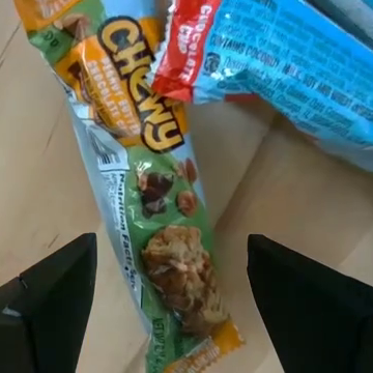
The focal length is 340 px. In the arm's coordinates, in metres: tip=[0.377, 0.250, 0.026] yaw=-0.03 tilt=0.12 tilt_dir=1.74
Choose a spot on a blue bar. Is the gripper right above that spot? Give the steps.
Blue bar: at (325, 94)
Going straight down, the gripper lands at: (172, 248)
Gap right in the picture ≈ 0.034 m
Gap up in the picture ≈ 0.047 m
Picture right, in the arm's axes = (cos(yaw), sin(yaw)) = (cos(-0.03), sin(-0.03)) = (1.000, -0.030)
Picture up, in the arm's axes = (-sin(yaw), cos(yaw)) = (0.030, 1.000)
Move = gap right × picture right + gap up × picture up = 0.034 × (1.000, -0.030) + 0.047 × (0.030, 1.000) = (0.035, 0.046) m
New position = tip + move = (0.377, 0.250) + (0.035, 0.046) = (0.412, 0.296) m
Length of the move = √(0.035² + 0.046²) = 0.058 m
Lined up (within 0.02 m)? 0.058 ≥ 0.02, so no
